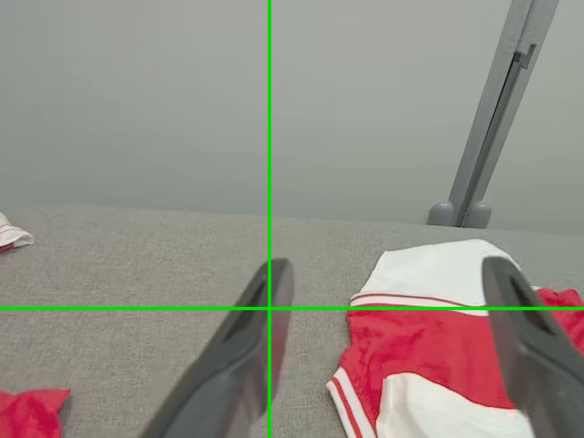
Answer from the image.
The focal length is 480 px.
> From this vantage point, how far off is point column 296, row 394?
11.2 inches
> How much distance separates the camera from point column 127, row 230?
16.9 inches
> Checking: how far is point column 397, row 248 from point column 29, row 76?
19.0 inches
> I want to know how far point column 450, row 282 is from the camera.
14.6 inches
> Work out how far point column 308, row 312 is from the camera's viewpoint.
13.5 inches
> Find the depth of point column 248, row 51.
23.8 inches
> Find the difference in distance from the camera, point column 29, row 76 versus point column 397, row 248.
7.6 inches
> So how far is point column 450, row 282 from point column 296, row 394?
6.3 inches
